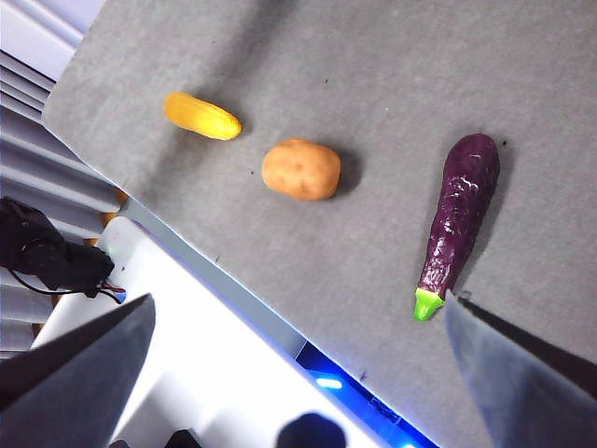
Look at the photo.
Input: An arm moving in from the image's left side grabs the first object it reaches horizontally. Which is it, the yellow toy or the eggplant? Format: JSON
Output: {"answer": "the yellow toy"}
Input: Reading this image like a line of Arabic text, which would you reach first, the eggplant or the yellow toy? Format: JSON
Output: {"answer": "the eggplant"}
Input: If your eyes travel down the frame, which of the eggplant or the yellow toy is the final one they meet? Format: JSON
Output: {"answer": "the eggplant"}
